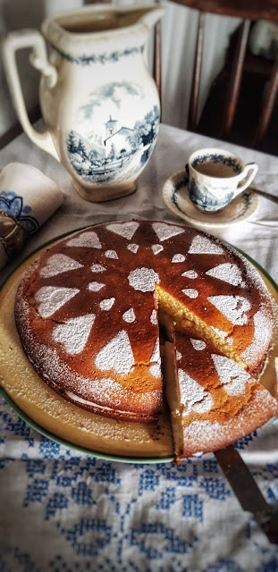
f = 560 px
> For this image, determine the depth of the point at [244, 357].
574 millimeters.
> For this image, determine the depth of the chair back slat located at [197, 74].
913 millimeters.
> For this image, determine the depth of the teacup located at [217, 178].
683 millimeters.
